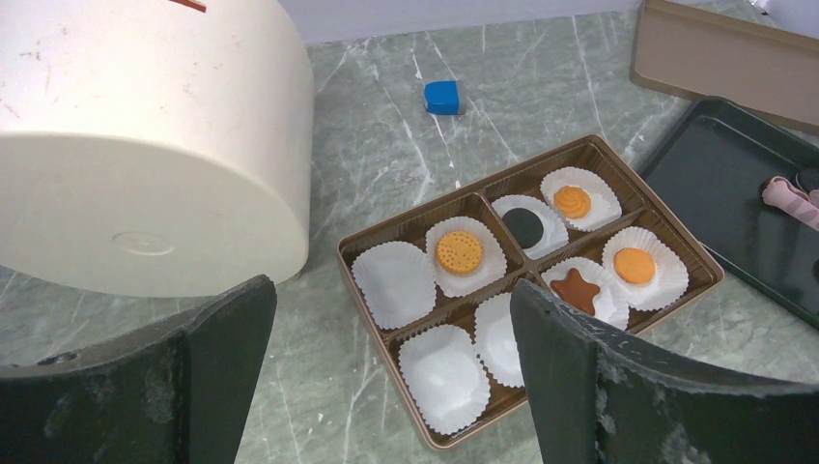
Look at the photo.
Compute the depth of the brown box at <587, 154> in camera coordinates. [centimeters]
47.3 centimeters.
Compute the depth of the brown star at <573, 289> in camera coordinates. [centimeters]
42.0 centimeters.
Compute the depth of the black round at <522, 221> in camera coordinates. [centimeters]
45.5 centimeters.
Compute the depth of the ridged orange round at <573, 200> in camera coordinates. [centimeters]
46.9 centimeters.
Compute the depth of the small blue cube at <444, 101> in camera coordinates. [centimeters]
52.5 centimeters.
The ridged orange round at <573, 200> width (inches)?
1.6 inches.
